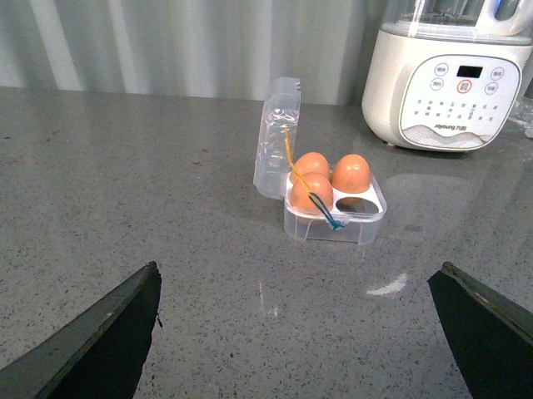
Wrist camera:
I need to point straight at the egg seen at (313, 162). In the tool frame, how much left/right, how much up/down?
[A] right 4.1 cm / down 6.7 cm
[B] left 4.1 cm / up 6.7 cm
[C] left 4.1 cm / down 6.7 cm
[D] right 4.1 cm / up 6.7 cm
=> [A]
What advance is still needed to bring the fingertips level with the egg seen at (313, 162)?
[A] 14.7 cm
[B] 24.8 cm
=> [B]
